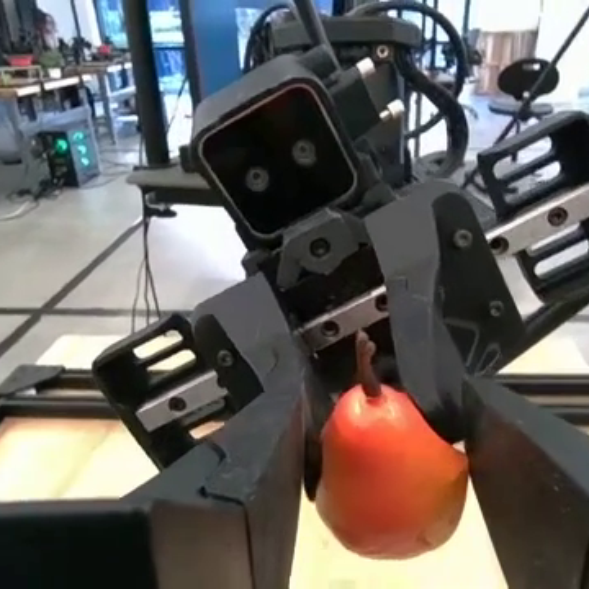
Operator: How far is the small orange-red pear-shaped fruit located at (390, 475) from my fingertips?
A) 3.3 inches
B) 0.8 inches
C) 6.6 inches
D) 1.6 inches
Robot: B
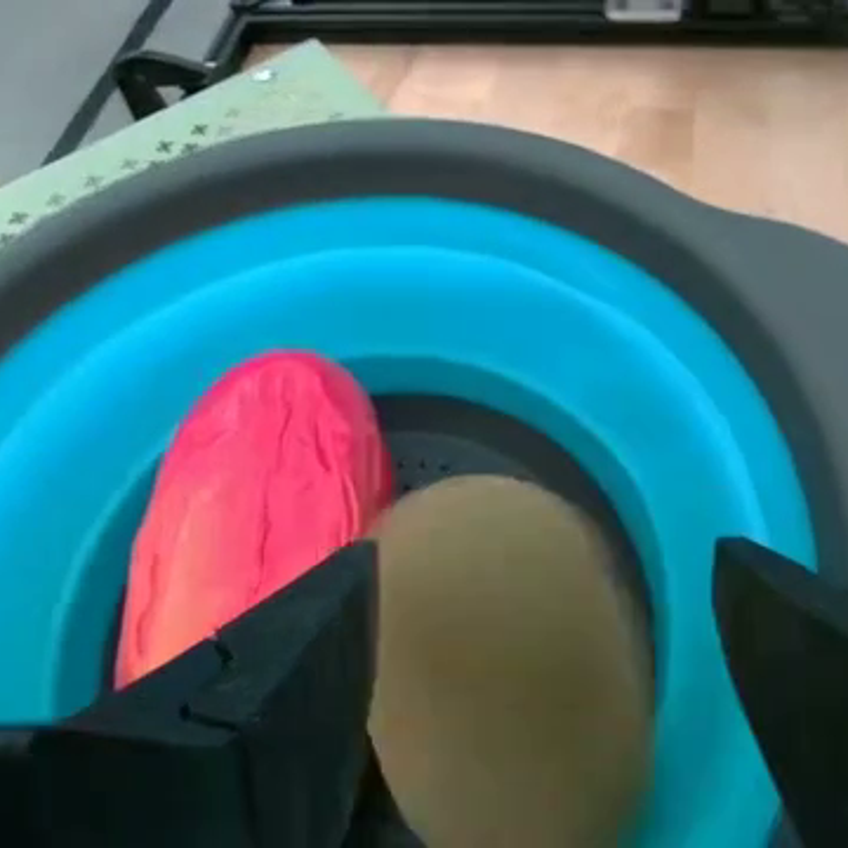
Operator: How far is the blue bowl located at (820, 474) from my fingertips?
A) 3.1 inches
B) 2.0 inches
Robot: B
